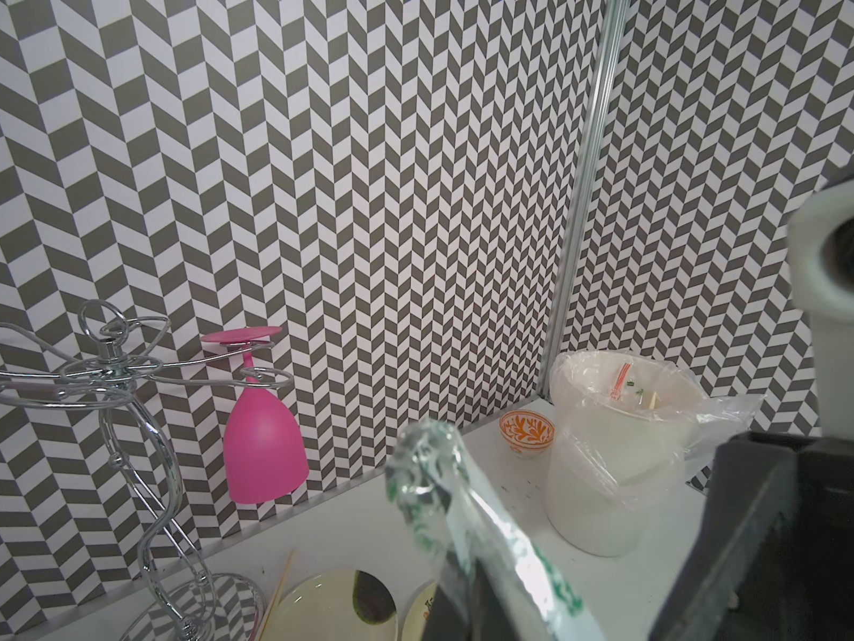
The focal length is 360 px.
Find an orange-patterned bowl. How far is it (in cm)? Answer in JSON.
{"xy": [528, 430], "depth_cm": 71.4}
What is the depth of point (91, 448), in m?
0.39
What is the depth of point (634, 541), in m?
0.49
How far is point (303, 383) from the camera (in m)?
0.52
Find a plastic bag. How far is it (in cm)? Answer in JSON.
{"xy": [532, 581], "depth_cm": 6.5}
